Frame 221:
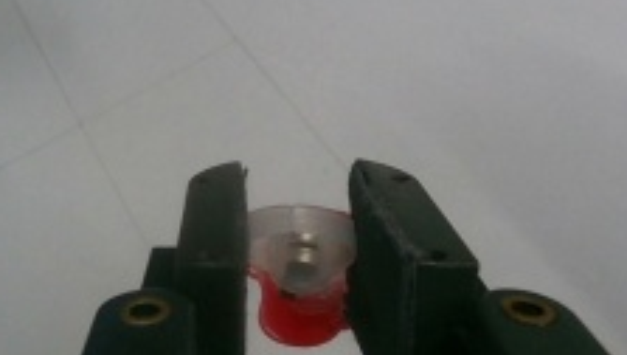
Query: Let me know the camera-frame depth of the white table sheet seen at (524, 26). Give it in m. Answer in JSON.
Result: {"estimate_m": 0.310}
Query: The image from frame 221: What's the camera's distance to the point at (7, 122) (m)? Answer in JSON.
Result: {"estimate_m": 0.300}
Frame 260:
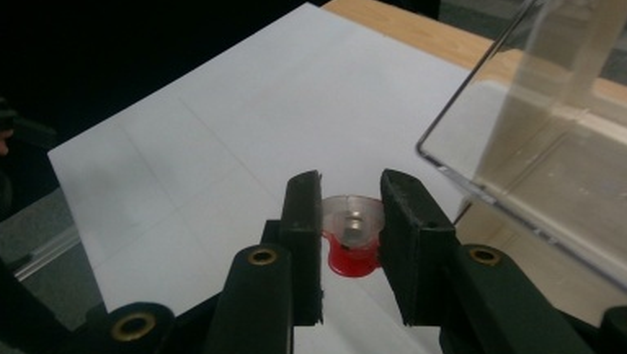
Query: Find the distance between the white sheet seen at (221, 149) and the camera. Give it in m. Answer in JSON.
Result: {"estimate_m": 0.460}
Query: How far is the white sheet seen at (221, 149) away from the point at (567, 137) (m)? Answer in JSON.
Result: {"estimate_m": 0.370}
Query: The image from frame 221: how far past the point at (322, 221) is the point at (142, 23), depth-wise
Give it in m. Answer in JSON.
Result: {"estimate_m": 0.227}
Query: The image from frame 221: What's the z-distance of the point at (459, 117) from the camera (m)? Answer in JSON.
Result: {"estimate_m": 0.285}
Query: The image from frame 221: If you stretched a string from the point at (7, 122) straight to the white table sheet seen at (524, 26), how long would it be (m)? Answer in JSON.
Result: {"estimate_m": 0.264}
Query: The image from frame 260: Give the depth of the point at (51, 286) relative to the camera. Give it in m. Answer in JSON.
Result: {"estimate_m": 1.187}
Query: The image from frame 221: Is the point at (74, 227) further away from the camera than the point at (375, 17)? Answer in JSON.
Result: {"estimate": false}
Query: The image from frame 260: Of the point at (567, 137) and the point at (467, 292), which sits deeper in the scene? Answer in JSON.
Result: {"estimate": "point at (567, 137)"}
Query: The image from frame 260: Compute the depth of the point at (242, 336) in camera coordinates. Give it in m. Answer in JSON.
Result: {"estimate_m": 0.052}
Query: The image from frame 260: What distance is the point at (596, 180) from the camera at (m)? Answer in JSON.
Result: {"estimate_m": 0.193}
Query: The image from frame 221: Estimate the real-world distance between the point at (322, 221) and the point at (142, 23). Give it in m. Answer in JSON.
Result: {"estimate_m": 0.263}
